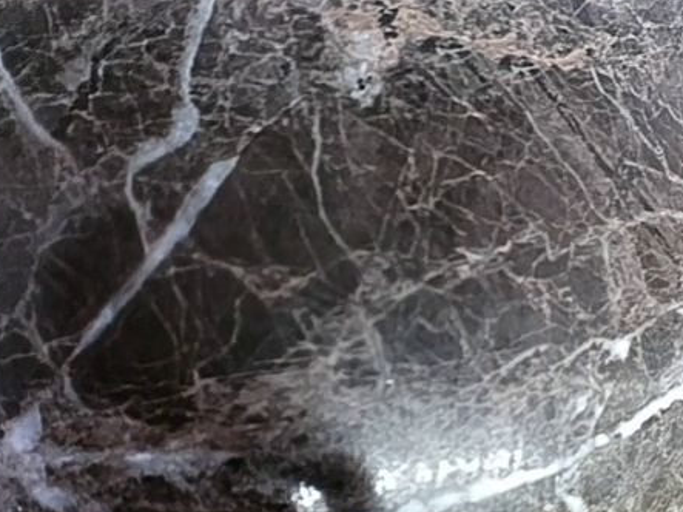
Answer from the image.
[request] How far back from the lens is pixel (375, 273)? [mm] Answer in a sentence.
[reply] The camera is separated from pixel (375, 273) by 99 millimetres.
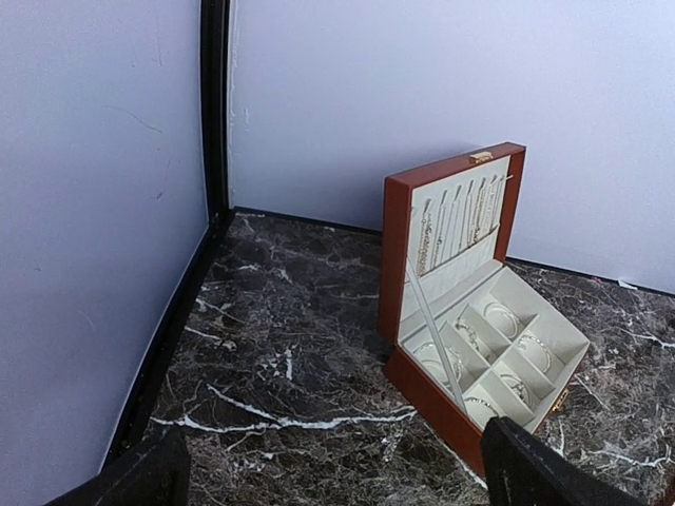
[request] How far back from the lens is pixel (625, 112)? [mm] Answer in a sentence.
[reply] The camera is separated from pixel (625, 112) by 396 millimetres.
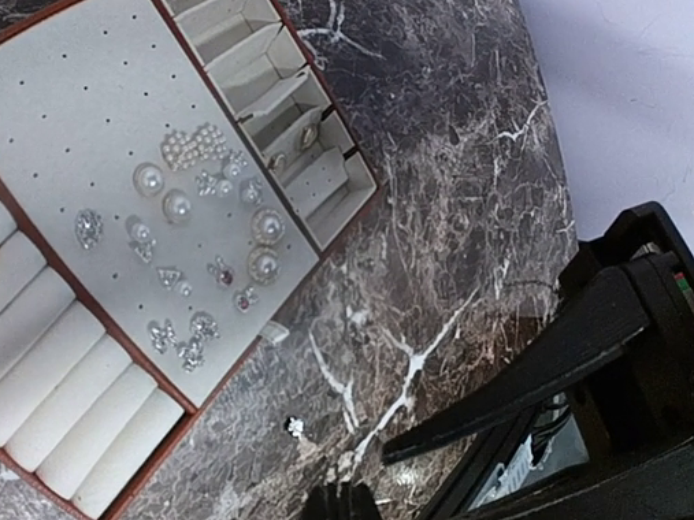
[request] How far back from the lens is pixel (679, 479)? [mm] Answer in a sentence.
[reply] The camera is separated from pixel (679, 479) by 87 millimetres.
